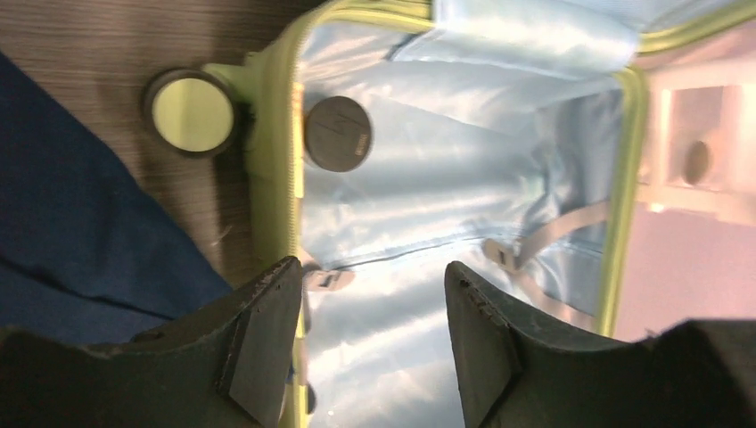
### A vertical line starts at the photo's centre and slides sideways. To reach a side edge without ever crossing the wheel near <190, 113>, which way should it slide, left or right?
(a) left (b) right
(b)

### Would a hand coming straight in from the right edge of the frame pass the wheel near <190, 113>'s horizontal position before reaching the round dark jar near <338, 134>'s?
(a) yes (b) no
(b)

